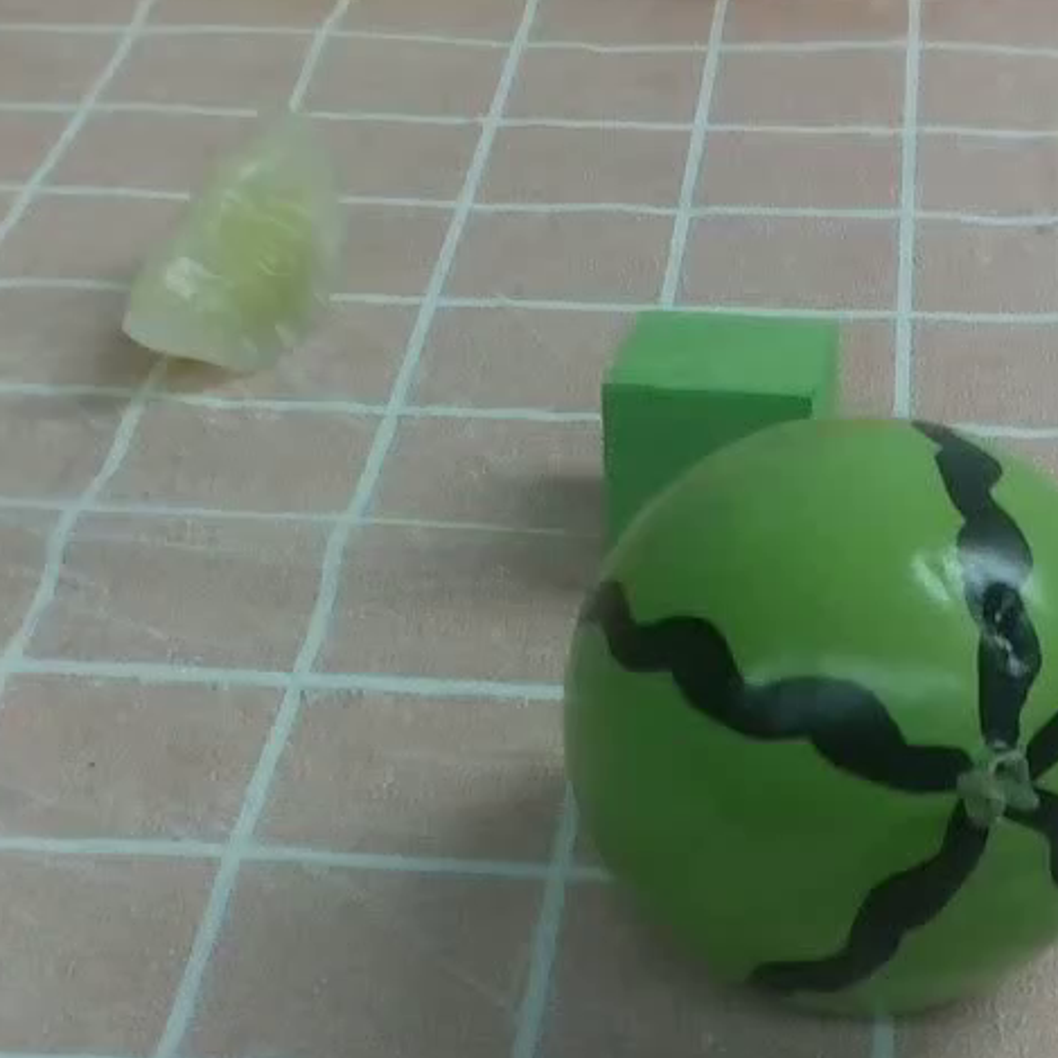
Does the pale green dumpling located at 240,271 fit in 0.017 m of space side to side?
no
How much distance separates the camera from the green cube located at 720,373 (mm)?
~331 mm
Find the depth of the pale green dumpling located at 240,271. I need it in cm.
~42.3 cm
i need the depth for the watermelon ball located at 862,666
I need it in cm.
~23.5 cm
